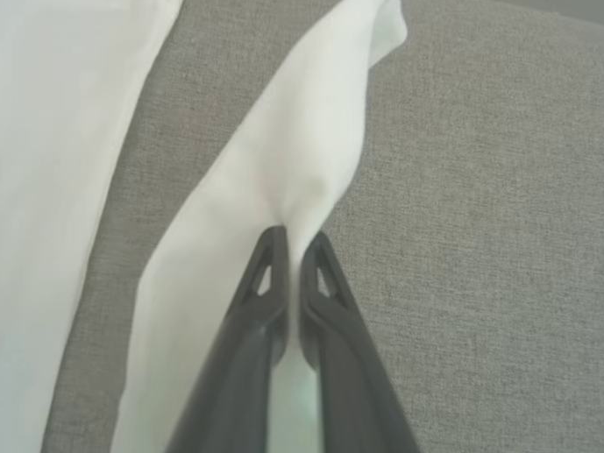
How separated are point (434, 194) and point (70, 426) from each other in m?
0.168

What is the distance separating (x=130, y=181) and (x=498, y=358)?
16.5cm

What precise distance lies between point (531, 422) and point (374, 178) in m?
0.115

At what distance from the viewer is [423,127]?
0.652 feet

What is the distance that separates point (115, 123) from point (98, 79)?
0.073ft

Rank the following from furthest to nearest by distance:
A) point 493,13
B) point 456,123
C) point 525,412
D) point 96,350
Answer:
point 493,13
point 456,123
point 525,412
point 96,350

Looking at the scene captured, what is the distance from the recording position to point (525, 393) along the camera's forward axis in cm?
18.1

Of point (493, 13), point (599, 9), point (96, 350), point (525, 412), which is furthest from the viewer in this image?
point (599, 9)

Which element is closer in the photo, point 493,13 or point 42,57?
point 42,57

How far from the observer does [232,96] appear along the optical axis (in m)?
0.185

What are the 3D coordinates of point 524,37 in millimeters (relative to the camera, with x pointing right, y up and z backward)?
(117, 100, -226)

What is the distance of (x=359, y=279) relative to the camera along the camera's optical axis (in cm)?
17.8

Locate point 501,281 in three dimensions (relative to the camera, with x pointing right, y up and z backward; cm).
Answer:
(8.4, -2.3, -18.8)

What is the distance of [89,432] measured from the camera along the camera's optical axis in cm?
15.3

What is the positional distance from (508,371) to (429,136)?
0.103m

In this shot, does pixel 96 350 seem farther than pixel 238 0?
No

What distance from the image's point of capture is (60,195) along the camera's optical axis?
16.6cm

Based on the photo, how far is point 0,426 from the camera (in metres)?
0.149

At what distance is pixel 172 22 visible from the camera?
19.1 cm

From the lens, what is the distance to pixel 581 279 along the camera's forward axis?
19.5 cm

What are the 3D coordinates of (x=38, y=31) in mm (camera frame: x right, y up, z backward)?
(-116, 86, -178)

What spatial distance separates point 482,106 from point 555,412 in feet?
0.443

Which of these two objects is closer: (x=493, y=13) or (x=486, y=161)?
(x=486, y=161)
